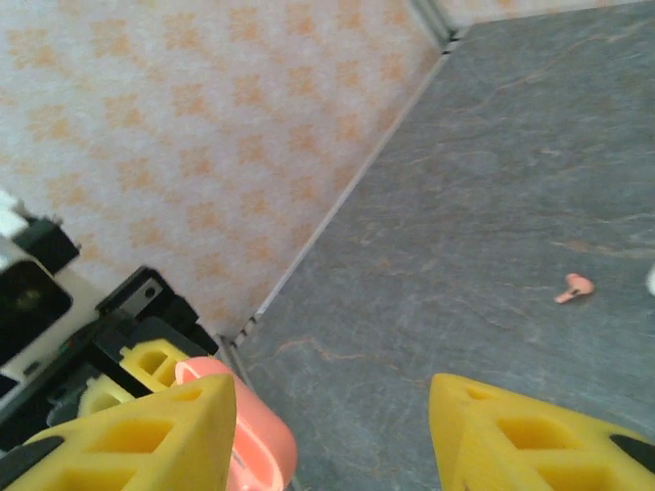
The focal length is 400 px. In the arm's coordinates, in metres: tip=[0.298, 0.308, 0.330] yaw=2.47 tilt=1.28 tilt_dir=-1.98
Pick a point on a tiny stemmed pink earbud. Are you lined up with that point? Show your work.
Tiny stemmed pink earbud: pixel (580, 285)
Spot straight below the gripper: below the image
Gap right in the image ≈ 0.037 m
Gap up in the image ≈ 0.171 m
Image right, in the arm's axes = (cos(yaw), sin(yaw)) = (cos(2.47), sin(2.47)) = (-0.783, 0.622)
Image up, in the arm's axes = (-sin(yaw), cos(yaw)) = (-0.622, -0.783)
Move = gap right × image right + gap up × image up = 0.037 × (-0.783, 0.622) + 0.171 × (-0.622, -0.783) = (-0.135, -0.111) m
Goal = tip + move = (0.298, 0.308) + (-0.135, -0.111) = (0.163, 0.197) m
Distance to move = √((-0.135)² + (-0.111)²) = 0.175 m
Lined up (within 0.02 m)? 0.175 ≥ 0.02, so no
